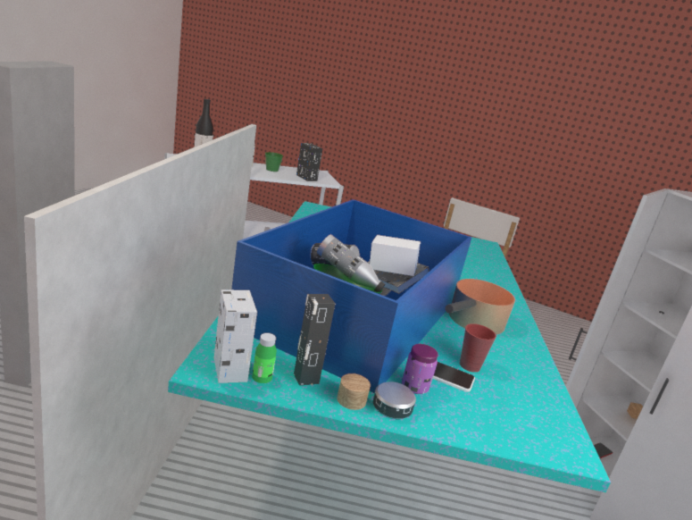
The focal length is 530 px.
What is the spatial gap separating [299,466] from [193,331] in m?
0.695

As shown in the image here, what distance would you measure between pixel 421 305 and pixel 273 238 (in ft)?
1.310

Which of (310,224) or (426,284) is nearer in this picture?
(426,284)

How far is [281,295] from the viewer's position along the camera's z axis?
117.8cm

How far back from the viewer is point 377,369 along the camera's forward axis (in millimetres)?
1114

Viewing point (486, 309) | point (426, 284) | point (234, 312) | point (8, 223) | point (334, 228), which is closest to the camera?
point (234, 312)

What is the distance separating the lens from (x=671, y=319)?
7.312 feet

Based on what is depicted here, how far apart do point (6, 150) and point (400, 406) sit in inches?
66.85

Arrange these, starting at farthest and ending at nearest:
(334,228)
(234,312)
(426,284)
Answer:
1. (334,228)
2. (426,284)
3. (234,312)

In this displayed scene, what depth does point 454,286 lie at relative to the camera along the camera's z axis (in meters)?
1.578

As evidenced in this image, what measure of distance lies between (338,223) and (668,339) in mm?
1752

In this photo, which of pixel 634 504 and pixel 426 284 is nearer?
pixel 426 284

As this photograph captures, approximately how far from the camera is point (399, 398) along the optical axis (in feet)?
3.516

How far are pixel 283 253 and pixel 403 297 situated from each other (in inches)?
17.04

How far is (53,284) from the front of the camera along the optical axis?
104.3 cm

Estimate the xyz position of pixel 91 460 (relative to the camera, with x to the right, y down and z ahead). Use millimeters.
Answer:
(-665, 524, 1384)

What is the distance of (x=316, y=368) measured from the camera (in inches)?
43.55

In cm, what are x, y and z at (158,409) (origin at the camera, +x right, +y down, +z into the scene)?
(-64.5, 51.4, 182.0)

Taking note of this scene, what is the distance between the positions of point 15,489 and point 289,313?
1345 mm

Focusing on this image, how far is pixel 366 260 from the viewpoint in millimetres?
1736

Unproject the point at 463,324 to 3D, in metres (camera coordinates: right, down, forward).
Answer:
(0.334, 0.183, 1.497)

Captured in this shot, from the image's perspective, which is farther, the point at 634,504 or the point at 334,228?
the point at 634,504

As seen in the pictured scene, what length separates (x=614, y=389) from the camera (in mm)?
2552
